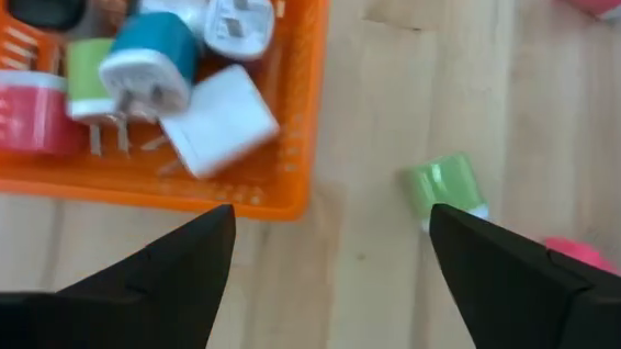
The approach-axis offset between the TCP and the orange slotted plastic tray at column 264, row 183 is 6.9cm.
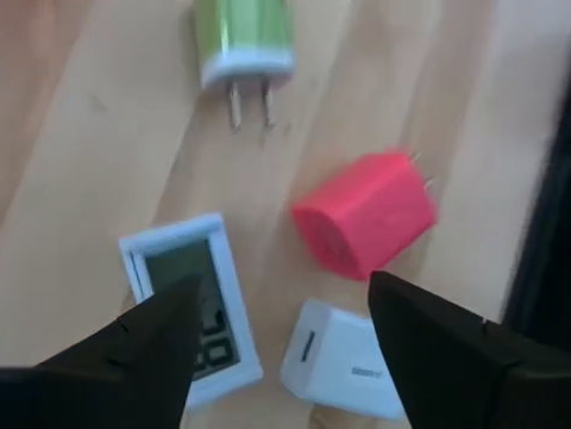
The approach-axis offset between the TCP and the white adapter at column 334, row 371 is 1.4cm.
